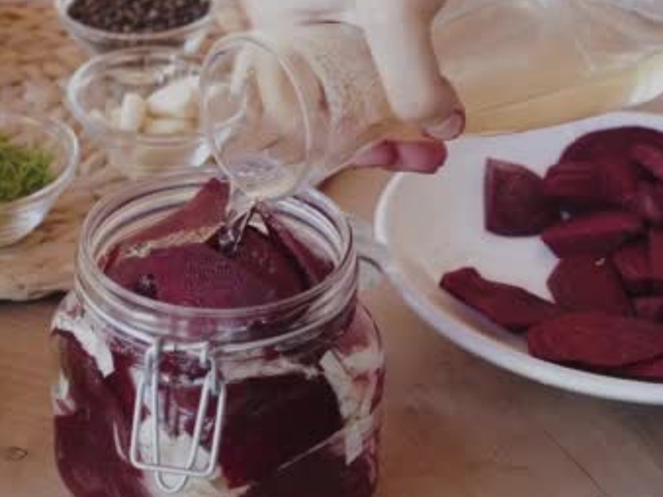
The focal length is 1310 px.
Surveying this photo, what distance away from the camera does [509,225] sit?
2.80 ft

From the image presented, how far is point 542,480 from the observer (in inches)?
26.1

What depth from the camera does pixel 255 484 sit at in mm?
567

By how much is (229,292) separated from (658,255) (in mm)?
321

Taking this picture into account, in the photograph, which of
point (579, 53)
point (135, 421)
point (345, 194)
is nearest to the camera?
point (135, 421)

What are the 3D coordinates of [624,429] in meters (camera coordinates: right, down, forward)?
(0.15, 0.10, 0.70)

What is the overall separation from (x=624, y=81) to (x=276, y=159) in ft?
0.67

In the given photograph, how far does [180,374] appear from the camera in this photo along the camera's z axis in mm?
556

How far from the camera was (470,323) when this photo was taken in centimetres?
75

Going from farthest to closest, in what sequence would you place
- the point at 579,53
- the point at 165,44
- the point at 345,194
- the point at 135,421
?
the point at 165,44 → the point at 345,194 → the point at 579,53 → the point at 135,421

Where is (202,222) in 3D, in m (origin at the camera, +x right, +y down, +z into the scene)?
(-0.06, -0.01, 0.62)

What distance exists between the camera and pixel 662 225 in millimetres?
819

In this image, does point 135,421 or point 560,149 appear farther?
point 560,149

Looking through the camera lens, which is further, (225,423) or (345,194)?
(345,194)

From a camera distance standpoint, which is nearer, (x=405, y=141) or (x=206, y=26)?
(x=405, y=141)

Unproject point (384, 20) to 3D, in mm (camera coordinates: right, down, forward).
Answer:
(22, -93, 539)

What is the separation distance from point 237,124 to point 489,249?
0.28 m

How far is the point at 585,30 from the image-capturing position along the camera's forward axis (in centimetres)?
68

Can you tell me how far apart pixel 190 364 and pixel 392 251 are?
235 mm

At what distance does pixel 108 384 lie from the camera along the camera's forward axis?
58 centimetres

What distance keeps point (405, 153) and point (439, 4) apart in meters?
0.20

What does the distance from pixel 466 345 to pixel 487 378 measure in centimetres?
4

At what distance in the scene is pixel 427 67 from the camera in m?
0.54
